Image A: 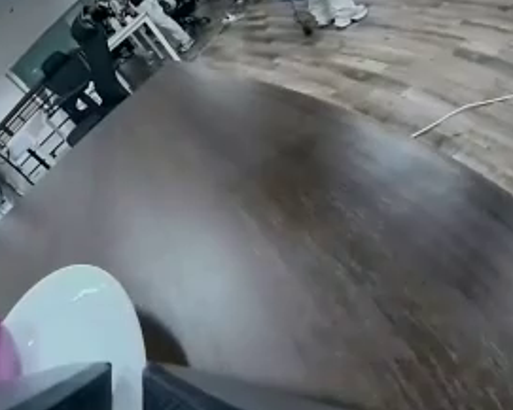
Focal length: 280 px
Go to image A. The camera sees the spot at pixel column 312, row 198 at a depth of 0.143 m.
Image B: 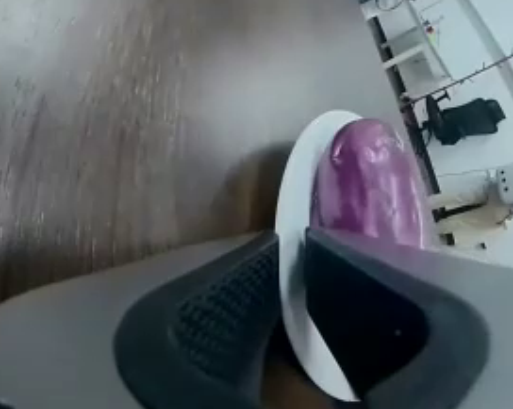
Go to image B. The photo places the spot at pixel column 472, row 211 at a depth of 2.370 m.
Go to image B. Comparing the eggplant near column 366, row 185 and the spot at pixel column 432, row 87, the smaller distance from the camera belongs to the eggplant near column 366, row 185.
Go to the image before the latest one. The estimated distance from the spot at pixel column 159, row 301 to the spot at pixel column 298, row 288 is 0.069 m.
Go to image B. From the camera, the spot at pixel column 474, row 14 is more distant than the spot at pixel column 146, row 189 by 2.299 m.
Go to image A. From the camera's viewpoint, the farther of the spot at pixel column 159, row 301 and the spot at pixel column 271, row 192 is the spot at pixel column 271, row 192.
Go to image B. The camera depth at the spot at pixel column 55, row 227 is 0.076 m.
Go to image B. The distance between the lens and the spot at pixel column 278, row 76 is 0.164 m.
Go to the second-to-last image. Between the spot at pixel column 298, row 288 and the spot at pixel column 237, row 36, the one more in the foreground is the spot at pixel column 298, row 288.
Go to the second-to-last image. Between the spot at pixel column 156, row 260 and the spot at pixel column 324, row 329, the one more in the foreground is the spot at pixel column 324, row 329.
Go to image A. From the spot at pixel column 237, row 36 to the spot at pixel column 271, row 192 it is 3.264 m.
